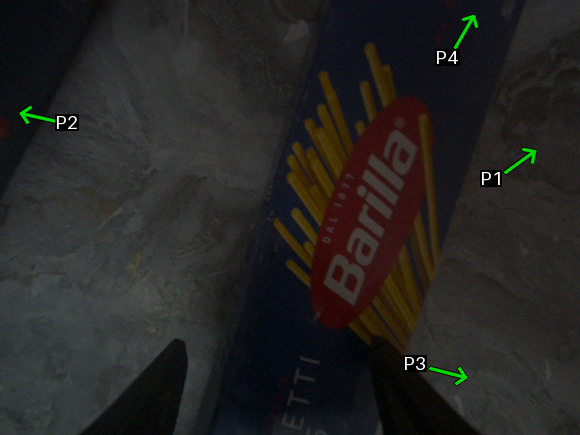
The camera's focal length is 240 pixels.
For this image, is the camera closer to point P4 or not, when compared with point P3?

Yep.

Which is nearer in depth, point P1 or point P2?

Point P2.

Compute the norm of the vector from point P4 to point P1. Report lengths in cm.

8.0 cm.

